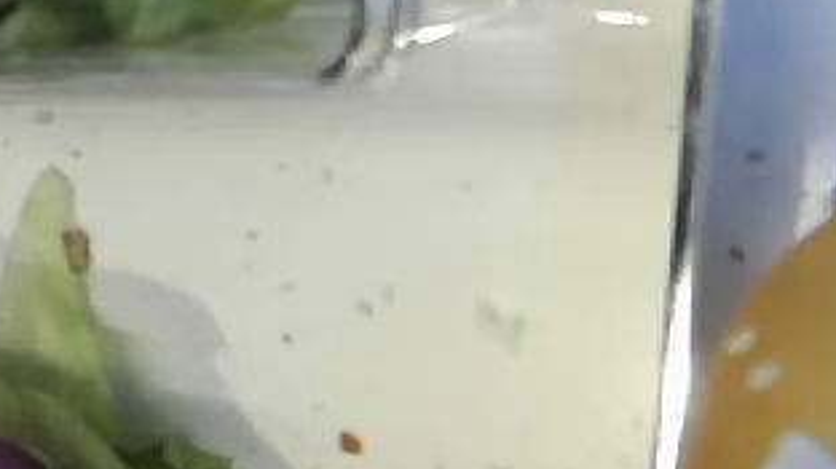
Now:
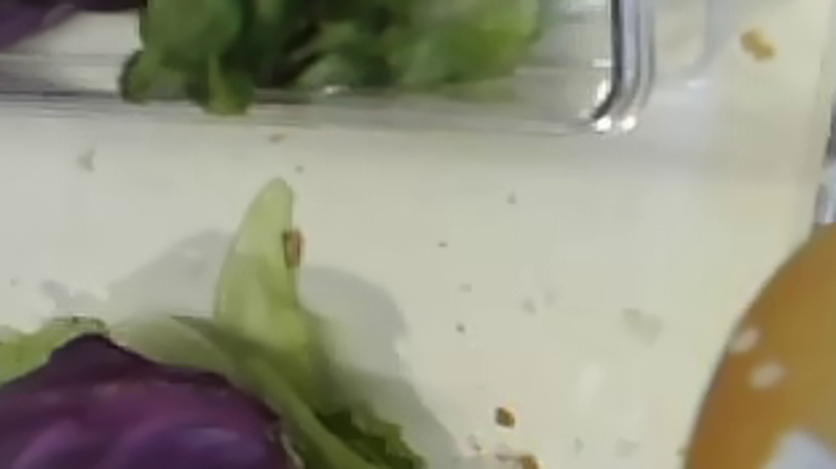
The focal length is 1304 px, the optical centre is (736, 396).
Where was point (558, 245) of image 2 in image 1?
[390, 229]
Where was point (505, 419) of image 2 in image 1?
[351, 445]
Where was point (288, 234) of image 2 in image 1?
[70, 234]
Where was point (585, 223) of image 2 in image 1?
[419, 201]
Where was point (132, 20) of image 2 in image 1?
out of view
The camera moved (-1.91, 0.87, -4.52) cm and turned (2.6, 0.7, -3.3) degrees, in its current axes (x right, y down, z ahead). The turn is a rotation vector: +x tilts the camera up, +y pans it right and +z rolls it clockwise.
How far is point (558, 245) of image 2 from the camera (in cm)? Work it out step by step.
Match in image 1: (390, 229)
Lens distortion: small
Without the rotation = (390, 229) rotated by (-2.6, -0.7, 3.3) degrees = (383, 268)
Shift in x = 383 − 558 = -175 px
Pixels from centre = 383 − 736 = -353 px
Depth = (focal length × move right − pixels from centre × move ahead) / shift = (1304 × (-1.91) − (-353) × (-4.52)) / (-175) = (-2490.64 − 1595.56) / (-175) = -4086.2 / (-175) = 23.3 cm
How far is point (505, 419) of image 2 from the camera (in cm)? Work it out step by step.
Match in image 1: (351, 445)
Lens distortion: small
Without the rotation = (351, 445) rotated by (-2.6, -0.7, 3.3) degrees = (329, 482)
Shift in x = 329 − 505 = -176 px
Pixels from centre = 329 − 736 = -407 px
Depth = (focal length × move right − pixels from centre × move ahead) / shift = (1304 × (-1.91) − (-407) × (-4.52)) / (-176) = (-2490.64 − 1839.64) / (-176) = -4330.28 / (-176) = 24.6 cm
